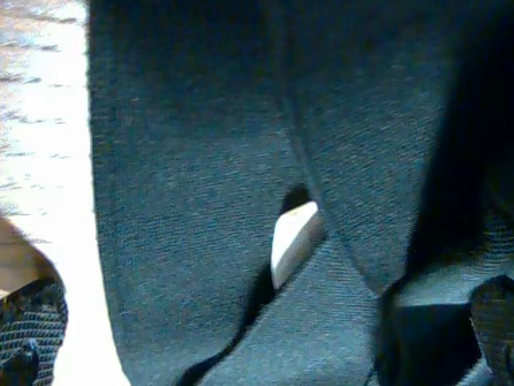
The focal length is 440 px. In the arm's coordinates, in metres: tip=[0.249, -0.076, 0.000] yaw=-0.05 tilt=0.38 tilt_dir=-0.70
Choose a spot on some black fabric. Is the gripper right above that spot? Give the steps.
Black fabric: pixel (397, 55)
Spot straight below the gripper: (253, 259)
Gap right in the image ≈ 0.025 m
Gap up in the image ≈ 0.051 m
Image right, in the arm's axes = (cos(yaw), sin(yaw)) = (cos(-0.05), sin(-0.05)) = (0.999, -0.050)
Image up, in the arm's axes = (-sin(yaw), cos(yaw)) = (0.050, 0.999)
Move = gap right × image right + gap up × image up = 0.025 × (0.999, -0.050) + 0.051 × (0.050, 0.999) = (0.028, 0.050) m
Goal = tip + move = (0.249, -0.076) + (0.028, 0.050) = (0.277, -0.026) m
Distance to move = √(0.028² + 0.050²) = 0.057 m
Lined up (within 0.02 m)? 0.057 ≥ 0.02, so no
